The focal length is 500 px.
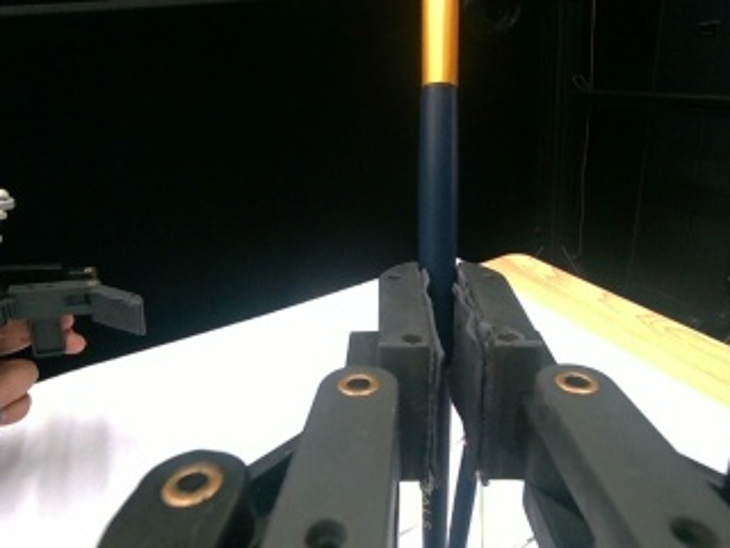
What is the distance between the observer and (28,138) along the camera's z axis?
35.85 inches

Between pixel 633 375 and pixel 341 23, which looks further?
pixel 341 23

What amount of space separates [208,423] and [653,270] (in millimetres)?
1541

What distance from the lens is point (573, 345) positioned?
408 mm

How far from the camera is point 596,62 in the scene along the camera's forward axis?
1.27 metres

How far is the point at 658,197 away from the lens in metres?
1.43

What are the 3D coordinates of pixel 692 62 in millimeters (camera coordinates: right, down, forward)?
(857, -553, 1237)

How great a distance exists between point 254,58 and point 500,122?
676mm

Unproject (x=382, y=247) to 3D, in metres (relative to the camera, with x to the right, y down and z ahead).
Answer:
(0.047, -0.069, 1.302)

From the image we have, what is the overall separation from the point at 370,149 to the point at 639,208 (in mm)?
891

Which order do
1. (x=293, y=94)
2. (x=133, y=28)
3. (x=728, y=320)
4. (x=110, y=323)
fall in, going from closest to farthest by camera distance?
1. (x=110, y=323)
2. (x=133, y=28)
3. (x=293, y=94)
4. (x=728, y=320)

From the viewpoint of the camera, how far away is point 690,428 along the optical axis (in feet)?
1.02

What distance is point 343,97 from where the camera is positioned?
113.0cm

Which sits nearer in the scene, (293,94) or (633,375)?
(633,375)

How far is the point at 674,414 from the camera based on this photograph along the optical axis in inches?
12.70

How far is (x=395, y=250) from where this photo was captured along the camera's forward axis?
1324mm

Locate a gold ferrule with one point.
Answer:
(439,39)

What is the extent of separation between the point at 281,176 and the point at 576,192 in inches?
33.09
